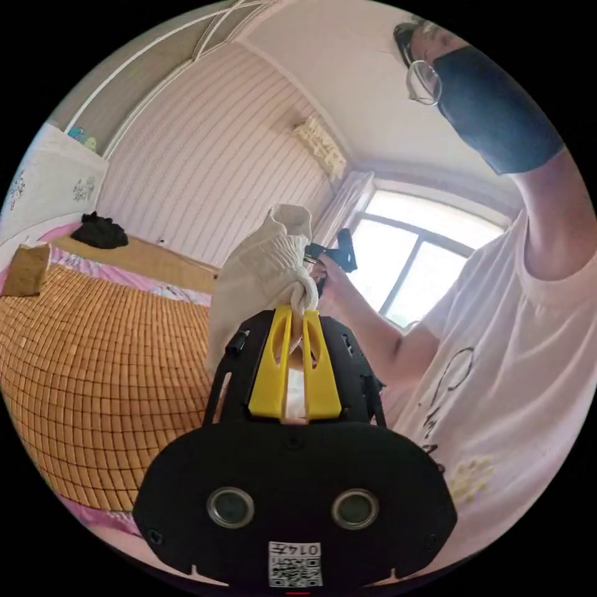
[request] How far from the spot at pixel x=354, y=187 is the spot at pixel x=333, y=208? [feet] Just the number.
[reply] 1.6
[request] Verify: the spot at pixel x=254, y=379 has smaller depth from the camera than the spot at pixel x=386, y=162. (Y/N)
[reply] Y
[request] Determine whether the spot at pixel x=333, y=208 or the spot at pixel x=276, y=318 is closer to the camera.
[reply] spot at pixel x=276, y=318
